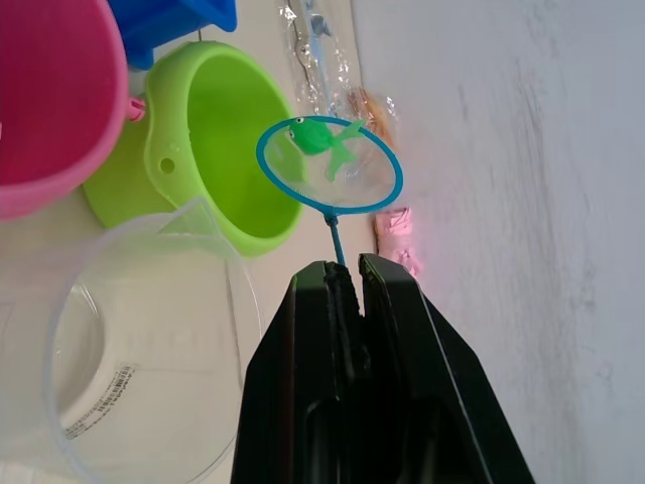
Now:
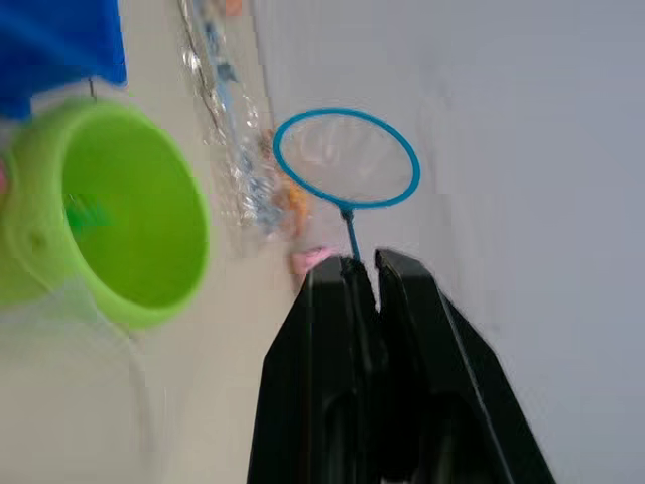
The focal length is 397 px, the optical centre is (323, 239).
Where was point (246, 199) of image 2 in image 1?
hidden
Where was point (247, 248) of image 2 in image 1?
hidden
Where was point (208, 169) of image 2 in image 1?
hidden
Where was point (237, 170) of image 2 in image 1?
hidden
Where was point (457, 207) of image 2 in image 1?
[551, 171]
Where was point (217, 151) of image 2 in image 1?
[308, 104]
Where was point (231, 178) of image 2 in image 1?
hidden
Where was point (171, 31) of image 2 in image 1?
out of view
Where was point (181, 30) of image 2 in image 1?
out of view
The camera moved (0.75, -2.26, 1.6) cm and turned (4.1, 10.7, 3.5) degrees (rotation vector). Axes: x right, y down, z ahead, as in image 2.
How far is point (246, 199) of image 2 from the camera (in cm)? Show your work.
Match in image 1: hidden, so can't triangulate
Estimated depth ~ 48.4 cm
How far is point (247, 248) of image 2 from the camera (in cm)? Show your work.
Match in image 1: hidden, so can't triangulate
Estimated depth ~ 47.2 cm
